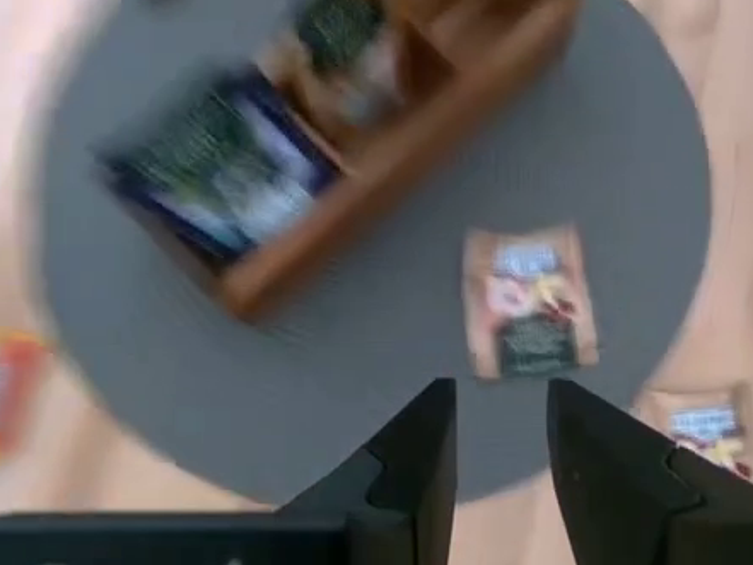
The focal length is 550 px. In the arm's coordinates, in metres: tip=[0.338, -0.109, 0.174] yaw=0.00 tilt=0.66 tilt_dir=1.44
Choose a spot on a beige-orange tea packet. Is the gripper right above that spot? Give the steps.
Beige-orange tea packet: pixel (530, 325)
Going straight down, the gripper lands at: (440, 452)
Error right in the image ≈ 0.047 m
Error up in the image ≈ 0.065 m
Image right, in the arm's axes = (cos(yaw), sin(yaw)) = (cos(0.00), sin(0.00)) = (1.000, 0.000)
Image up, in the arm's axes = (-sin(yaw), cos(yaw)) = (0.000, 1.000)
Move = error right · image right + error up · image up = 0.047 · (1.000, 0.000) + 0.065 · (0.000, 1.000) = (0.047, 0.065) m
Target = tip + move = (0.338, -0.109) + (0.047, 0.065) = (0.385, -0.044) m
Length of the move = √(0.047² + 0.065²) = 0.080 m
Lined up (within 0.02 m)? 0.080 ≥ 0.02, so no
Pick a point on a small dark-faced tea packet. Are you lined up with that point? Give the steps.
Small dark-faced tea packet: pixel (222, 168)
Going straight down, the gripper lands at: (440, 452)
Error right in the image ≈ -0.096 m
Error up in the image ≈ 0.110 m
Image right, in the arm's axes = (cos(yaw), sin(yaw)) = (cos(0.00), sin(0.00)) = (1.000, 0.000)
Image up, in the arm's axes = (-sin(yaw), cos(yaw)) = (0.000, 1.000)
Move = error right · image right + error up · image up = -0.096 · (1.000, 0.000) + 0.110 · (0.000, 1.000) = (-0.096, 0.110) m
Target = tip + move = (0.338, -0.109) + (-0.096, 0.110) = (0.242, 0.001) m
Length of the move = √((-0.096)² + 0.110²) = 0.146 m
Lined up (within 0.02 m)? 0.146 ≥ 0.02, so no
